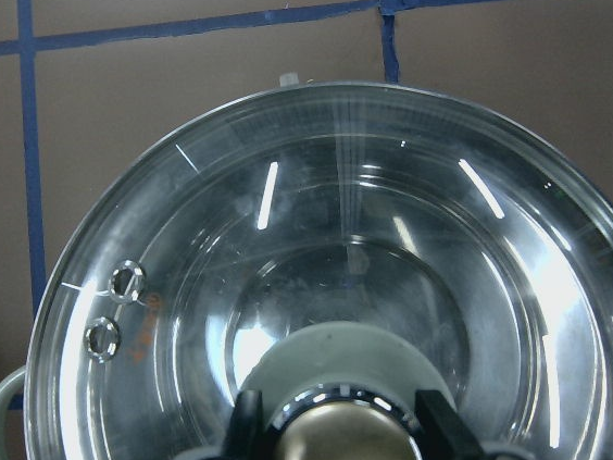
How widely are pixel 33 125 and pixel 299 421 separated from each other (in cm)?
30.1

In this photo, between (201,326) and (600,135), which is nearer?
(201,326)

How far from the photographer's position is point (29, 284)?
33.2 cm

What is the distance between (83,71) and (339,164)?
0.214 metres

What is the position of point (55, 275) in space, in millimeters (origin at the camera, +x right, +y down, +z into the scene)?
(-97, 18, 195)

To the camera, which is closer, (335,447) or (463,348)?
(335,447)

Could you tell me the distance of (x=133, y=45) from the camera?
339 millimetres

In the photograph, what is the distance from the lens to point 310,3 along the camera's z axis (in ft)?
1.098

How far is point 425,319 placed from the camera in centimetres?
25.6

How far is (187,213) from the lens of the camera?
224 millimetres

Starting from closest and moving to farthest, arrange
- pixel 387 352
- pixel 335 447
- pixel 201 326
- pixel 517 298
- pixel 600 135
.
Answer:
pixel 335 447
pixel 387 352
pixel 517 298
pixel 201 326
pixel 600 135

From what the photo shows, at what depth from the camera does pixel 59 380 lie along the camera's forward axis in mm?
199

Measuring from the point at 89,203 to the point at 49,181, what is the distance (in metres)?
0.032

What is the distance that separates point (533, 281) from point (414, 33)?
189 mm

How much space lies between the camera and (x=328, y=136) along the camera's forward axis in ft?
0.702

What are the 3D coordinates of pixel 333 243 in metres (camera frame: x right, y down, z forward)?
(0.014, 0.007, 0.258)

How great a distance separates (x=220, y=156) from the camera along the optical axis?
213 mm

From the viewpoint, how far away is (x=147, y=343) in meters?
0.228

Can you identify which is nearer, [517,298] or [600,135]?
[517,298]

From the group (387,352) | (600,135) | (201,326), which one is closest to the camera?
(387,352)

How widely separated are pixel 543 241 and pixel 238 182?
0.432 ft

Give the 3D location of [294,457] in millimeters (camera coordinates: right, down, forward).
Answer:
(-3, 58, 129)

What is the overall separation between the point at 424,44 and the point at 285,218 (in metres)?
0.165
